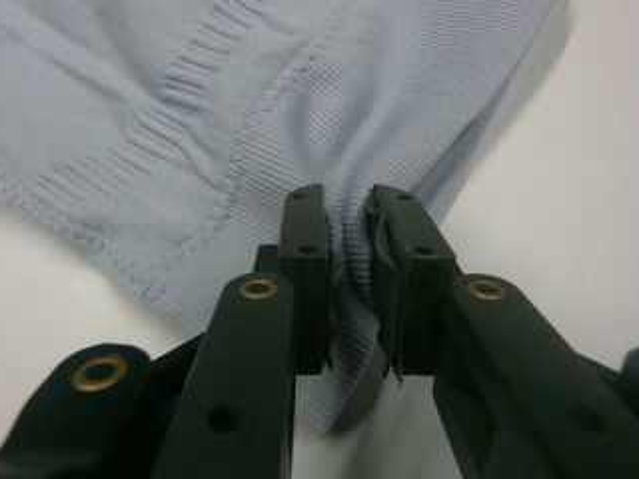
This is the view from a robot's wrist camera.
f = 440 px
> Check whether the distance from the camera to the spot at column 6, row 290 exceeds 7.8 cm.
Yes
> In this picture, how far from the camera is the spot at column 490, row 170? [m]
Approx. 0.118 m
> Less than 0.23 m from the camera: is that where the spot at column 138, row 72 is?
Yes
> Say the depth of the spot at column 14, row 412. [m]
Approx. 0.106 m
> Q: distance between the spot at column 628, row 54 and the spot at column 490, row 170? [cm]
Approx. 6.2 cm
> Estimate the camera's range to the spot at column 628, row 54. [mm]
Approx. 131 mm
